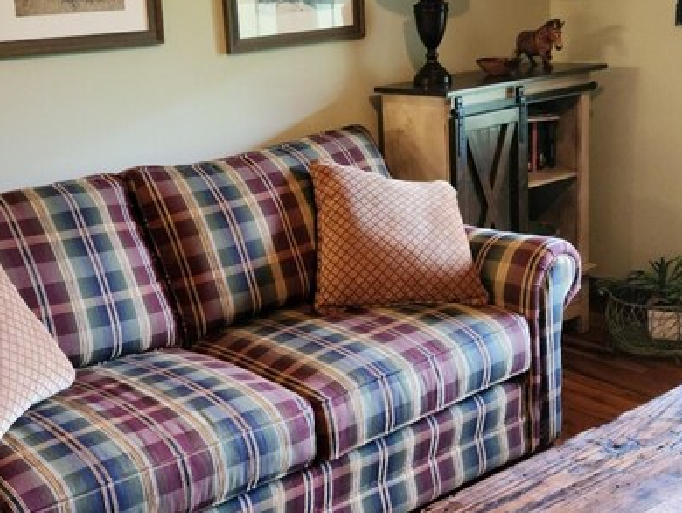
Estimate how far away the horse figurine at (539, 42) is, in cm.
342.8
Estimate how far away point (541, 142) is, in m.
3.609
